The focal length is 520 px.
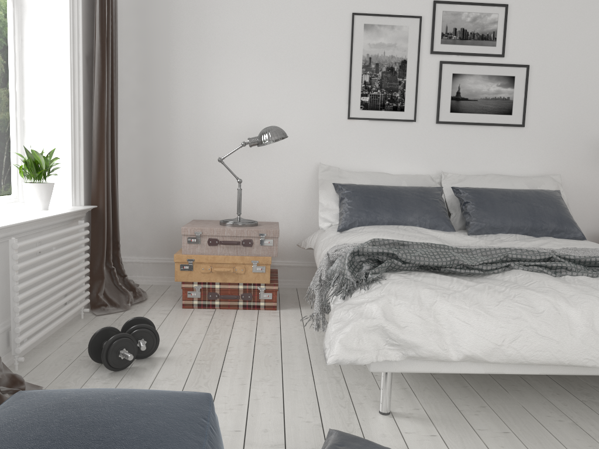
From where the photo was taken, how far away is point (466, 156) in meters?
4.18

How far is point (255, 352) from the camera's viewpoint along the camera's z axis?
2.71 m

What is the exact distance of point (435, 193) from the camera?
3.71 metres

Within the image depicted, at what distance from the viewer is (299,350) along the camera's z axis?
2.76 metres

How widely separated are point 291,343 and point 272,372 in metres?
0.43

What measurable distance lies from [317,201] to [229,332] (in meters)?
1.51

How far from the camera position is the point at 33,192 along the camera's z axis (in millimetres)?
2906

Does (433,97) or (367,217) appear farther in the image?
(433,97)

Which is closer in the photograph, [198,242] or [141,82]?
[198,242]

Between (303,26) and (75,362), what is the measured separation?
9.50 feet

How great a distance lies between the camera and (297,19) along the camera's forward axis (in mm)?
4006

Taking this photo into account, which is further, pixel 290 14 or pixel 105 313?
pixel 290 14

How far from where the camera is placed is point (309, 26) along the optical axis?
4.02m

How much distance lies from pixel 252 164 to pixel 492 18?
2.20 m

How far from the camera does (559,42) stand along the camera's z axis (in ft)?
13.5

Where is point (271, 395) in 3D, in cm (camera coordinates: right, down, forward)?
(-12, 73, 221)

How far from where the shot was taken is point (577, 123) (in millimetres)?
4200

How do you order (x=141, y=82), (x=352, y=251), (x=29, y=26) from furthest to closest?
(x=141, y=82) > (x=29, y=26) > (x=352, y=251)

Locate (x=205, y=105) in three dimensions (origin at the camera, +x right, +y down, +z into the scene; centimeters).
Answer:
(-73, -93, 404)

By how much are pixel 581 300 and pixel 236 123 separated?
2.82 meters

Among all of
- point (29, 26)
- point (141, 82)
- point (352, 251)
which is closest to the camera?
point (352, 251)

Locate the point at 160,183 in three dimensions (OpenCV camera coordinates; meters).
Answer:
(-1.10, -0.33, 4.09)

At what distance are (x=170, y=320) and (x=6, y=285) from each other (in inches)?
40.3
